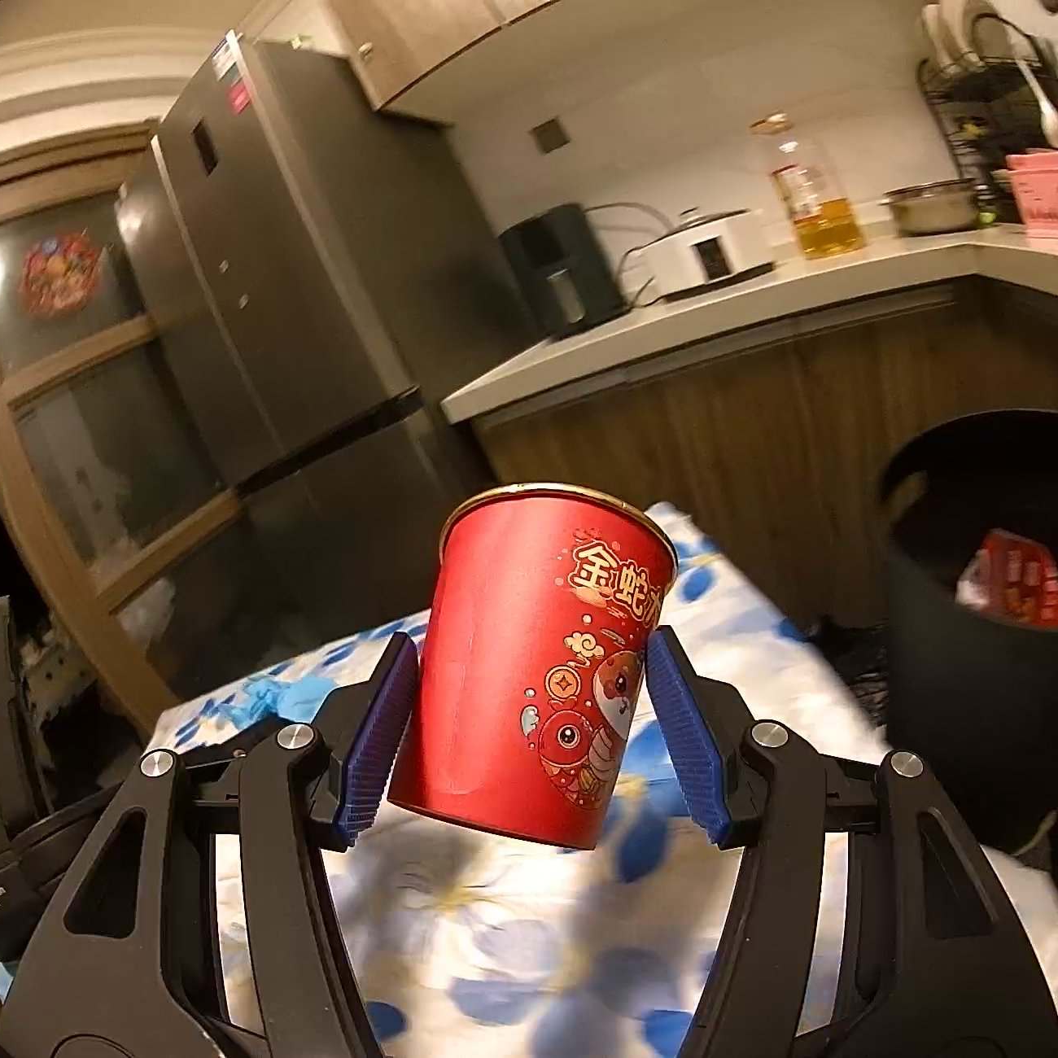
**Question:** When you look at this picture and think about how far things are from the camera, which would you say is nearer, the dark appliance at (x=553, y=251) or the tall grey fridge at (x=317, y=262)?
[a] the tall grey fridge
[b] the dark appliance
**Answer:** [a]

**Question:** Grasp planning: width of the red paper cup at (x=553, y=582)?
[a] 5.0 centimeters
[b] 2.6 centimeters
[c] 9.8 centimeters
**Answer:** [a]

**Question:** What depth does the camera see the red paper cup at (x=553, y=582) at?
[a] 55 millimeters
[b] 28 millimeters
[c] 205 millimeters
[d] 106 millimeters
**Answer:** [d]

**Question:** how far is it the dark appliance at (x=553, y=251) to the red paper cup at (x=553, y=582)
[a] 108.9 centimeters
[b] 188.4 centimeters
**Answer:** [a]

